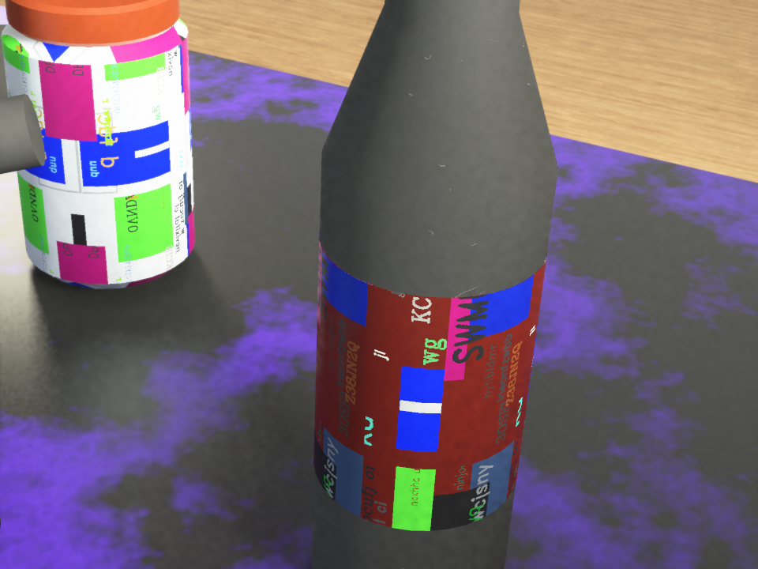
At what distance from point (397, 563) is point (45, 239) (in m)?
0.232

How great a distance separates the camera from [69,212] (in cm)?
48.5

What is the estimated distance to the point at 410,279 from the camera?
0.963 feet

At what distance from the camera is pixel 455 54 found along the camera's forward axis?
276mm

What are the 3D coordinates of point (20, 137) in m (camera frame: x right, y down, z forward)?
(-0.104, -0.043, 0.354)

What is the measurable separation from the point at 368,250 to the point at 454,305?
2.5cm

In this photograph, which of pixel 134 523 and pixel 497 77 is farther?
pixel 134 523

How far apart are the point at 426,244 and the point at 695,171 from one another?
384 millimetres

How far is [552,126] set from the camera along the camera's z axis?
3.013 meters

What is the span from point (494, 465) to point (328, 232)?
0.081 metres

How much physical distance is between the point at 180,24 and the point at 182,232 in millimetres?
87

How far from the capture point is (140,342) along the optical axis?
476mm

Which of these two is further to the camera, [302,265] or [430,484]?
[302,265]

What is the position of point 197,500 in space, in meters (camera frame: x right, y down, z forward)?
(-0.059, 0.071, 0.400)

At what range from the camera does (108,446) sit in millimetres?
421

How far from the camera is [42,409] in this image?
0.437 metres

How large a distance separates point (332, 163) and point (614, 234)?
300mm

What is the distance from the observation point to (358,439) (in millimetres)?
325

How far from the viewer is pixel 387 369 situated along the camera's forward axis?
30.9 cm

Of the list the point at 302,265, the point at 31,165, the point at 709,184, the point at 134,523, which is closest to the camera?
the point at 31,165

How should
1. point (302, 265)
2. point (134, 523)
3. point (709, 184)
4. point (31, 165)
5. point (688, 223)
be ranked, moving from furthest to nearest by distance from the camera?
point (709, 184)
point (688, 223)
point (302, 265)
point (134, 523)
point (31, 165)

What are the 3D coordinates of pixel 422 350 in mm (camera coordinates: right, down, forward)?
(11, 16, 303)

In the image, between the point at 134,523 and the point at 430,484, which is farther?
the point at 134,523
